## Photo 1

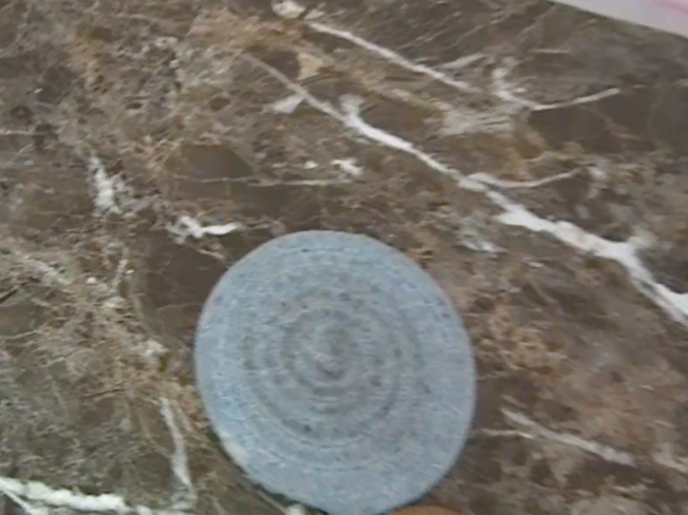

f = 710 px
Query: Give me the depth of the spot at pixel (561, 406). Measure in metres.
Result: The spot at pixel (561, 406) sits about 0.289 m away.
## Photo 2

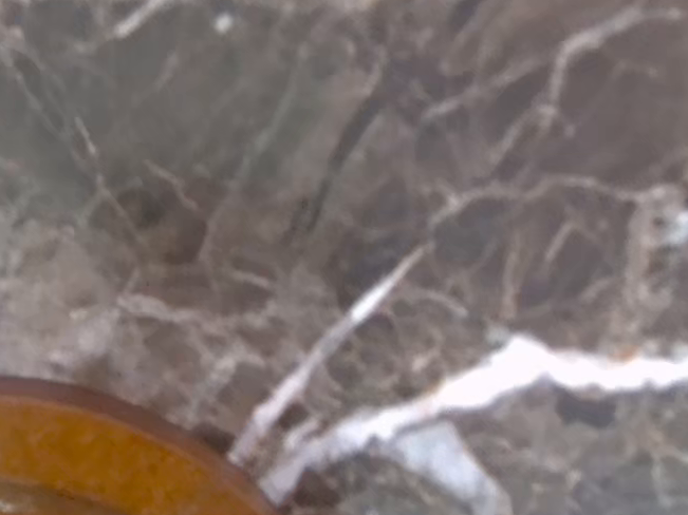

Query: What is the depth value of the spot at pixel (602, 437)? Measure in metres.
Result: The spot at pixel (602, 437) sits about 0.112 m away.
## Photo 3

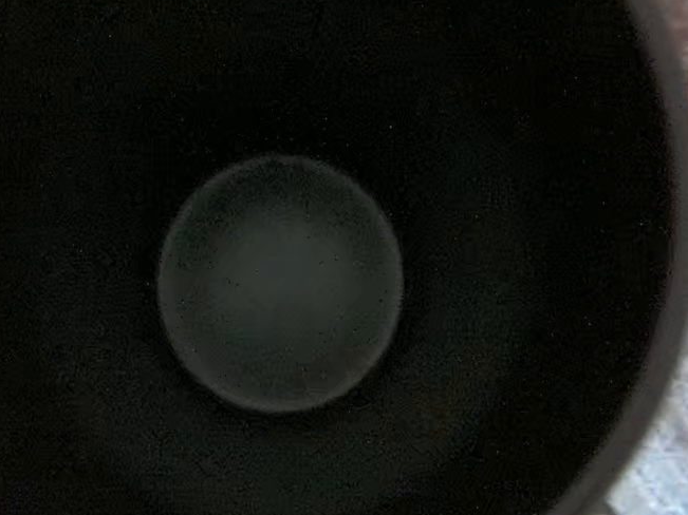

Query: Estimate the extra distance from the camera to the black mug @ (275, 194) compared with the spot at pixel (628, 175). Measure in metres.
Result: By about 0.083 m.
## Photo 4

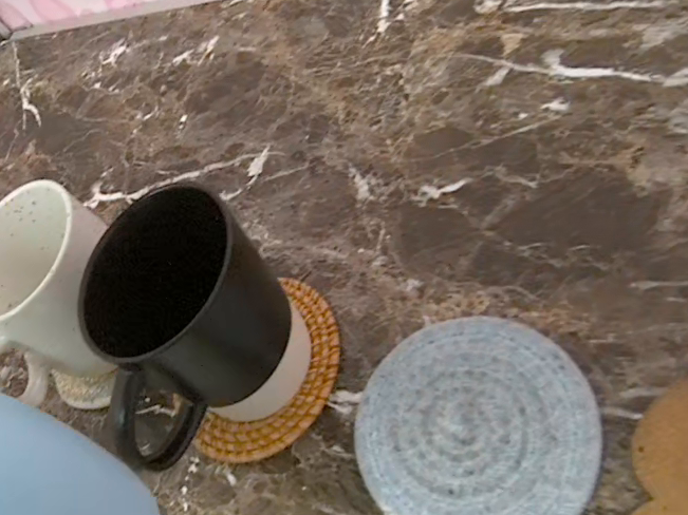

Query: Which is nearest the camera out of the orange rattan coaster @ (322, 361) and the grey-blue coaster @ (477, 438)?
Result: The grey-blue coaster is nearer the lens.
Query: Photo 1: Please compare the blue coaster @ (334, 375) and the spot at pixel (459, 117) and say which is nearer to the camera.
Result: I'd say the blue coaster @ (334, 375).
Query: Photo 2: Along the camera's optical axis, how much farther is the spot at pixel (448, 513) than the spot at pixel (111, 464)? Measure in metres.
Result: Roughly 0.025 m farther from the camera.
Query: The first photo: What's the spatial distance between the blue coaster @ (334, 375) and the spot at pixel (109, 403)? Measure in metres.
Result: 0.087 m
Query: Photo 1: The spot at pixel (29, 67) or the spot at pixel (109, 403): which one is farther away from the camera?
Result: The spot at pixel (29, 67), I'd say.
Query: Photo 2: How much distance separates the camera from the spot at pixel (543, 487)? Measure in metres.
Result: Close to 0.110 m.
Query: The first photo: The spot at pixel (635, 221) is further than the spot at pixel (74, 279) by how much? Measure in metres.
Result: Close to 0.051 m.
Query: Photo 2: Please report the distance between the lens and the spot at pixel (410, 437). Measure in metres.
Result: About 0.104 m from the camera.
